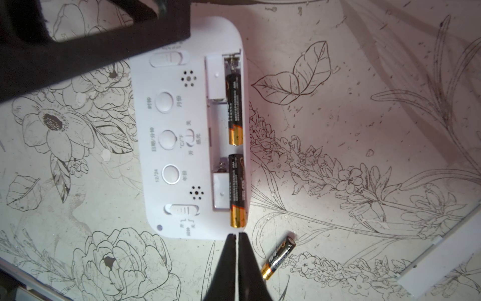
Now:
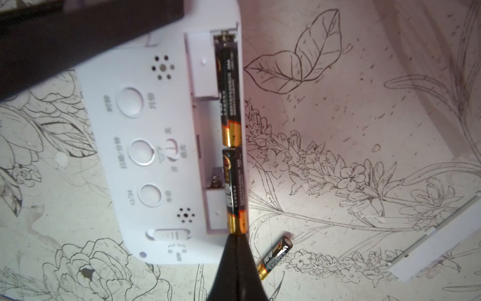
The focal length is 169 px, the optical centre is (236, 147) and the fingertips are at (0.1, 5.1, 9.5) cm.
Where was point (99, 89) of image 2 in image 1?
[145, 93]
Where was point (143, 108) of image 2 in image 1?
[173, 106]
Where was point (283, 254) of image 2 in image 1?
[287, 254]
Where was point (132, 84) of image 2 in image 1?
[166, 89]
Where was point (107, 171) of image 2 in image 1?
[141, 154]
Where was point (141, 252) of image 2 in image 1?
[158, 225]
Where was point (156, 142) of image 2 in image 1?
[179, 131]
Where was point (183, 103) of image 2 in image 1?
[201, 103]
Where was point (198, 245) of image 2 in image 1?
[204, 222]
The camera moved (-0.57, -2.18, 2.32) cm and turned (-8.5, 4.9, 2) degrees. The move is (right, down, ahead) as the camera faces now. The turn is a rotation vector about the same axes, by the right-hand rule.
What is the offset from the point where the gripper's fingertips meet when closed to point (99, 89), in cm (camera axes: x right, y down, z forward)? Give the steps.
Match in image 1: (145, 93)
Lens distortion: small, but non-square pixels can throw off triangulation
Estimated depth: about 7.6 cm
Right of the camera: about -6.2 cm
Down from the camera: about -2.4 cm
Offset = (right, down, depth) - fingertips = (-6.2, -2.4, 7.6) - (0.1, 5.1, 9.5) = (-6.3, -7.5, -1.9) cm
Is that point where the fingertips would close? no
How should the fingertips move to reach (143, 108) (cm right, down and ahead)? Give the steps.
Match in image 1: (173, 106)
Lens distortion: small
With the camera's turn undone = (173, 106) rotated by (8.5, -4.9, -2) degrees = (150, 79)
Parallax in y = 79 - 108 = -29 px
Pixels from centre = 79 - 147 = -68 px
Depth = (focal length * move down - pixels from centre * move ahead) / parallax = (169 * (-2.18) - (-68) * 2.32) / (-29) = (-368.42 - (-157.76)) / (-29) = -210.66 / (-29) = 7.3 cm
Right of the camera: about -4.0 cm
Down from the camera: about -1.5 cm
Offset = (right, down, depth) - fingertips = (-4.0, -1.5, 7.3) - (0.1, 5.1, 9.5) = (-4.1, -6.6, -2.2) cm
Is that point where the fingertips would close? no
